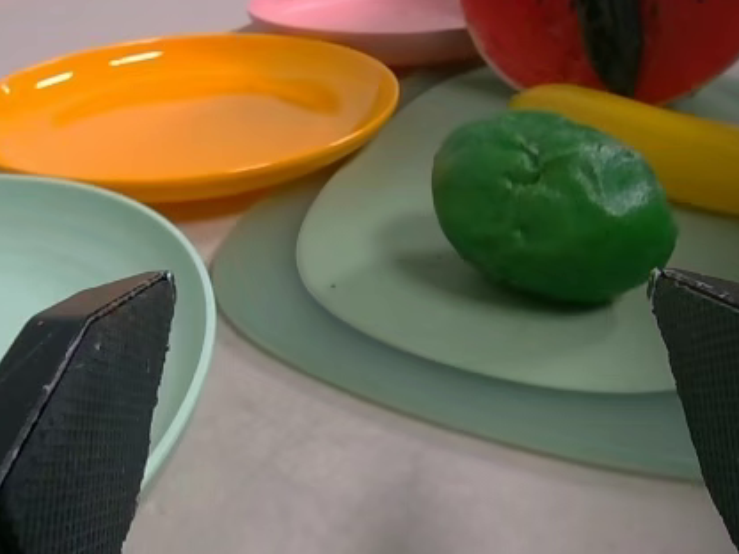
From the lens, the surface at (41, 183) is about 23 centimeters away.
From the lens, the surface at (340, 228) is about 24 centimeters away.
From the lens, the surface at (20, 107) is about 32 centimeters away.
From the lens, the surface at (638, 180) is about 19 centimeters away.
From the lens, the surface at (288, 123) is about 33 centimeters away.
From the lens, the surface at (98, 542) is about 7 centimeters away.
